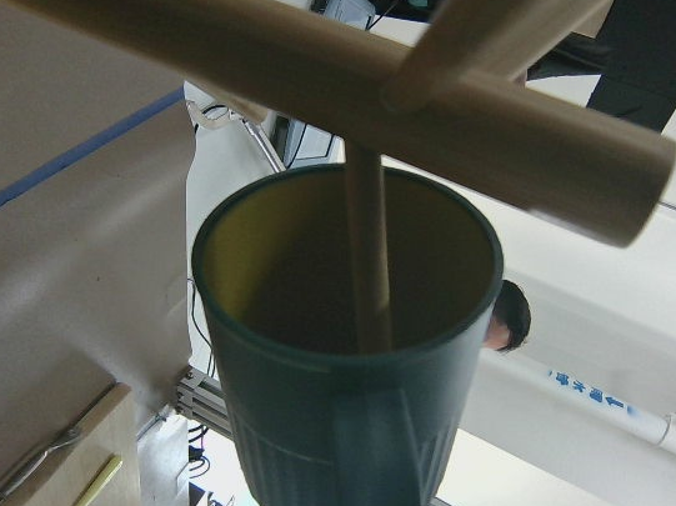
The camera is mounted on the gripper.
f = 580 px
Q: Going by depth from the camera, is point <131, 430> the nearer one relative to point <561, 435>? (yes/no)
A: Yes.
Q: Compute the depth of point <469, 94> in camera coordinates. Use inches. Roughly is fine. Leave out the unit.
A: 5
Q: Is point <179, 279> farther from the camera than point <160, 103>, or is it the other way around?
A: point <179, 279>
